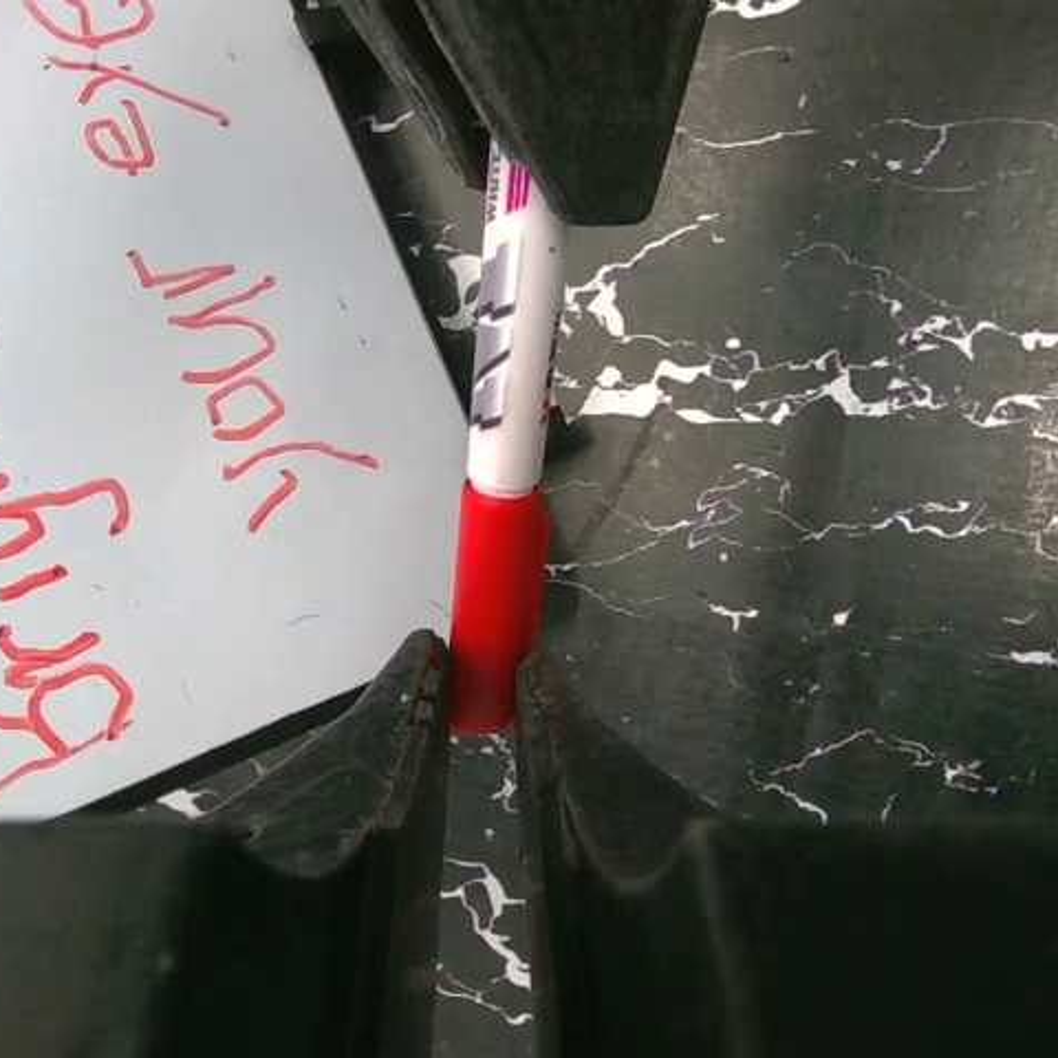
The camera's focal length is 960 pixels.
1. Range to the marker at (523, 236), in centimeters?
About 10.6 centimeters.
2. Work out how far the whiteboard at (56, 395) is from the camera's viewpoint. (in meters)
Depth: 0.251 meters.
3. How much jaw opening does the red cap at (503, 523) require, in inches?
My estimate is 0.5 inches.
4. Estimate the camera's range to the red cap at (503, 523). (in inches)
The camera is 4.9 inches from the red cap at (503, 523).
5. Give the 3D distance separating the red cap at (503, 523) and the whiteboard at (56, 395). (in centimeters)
I'd say 17.6 centimeters.
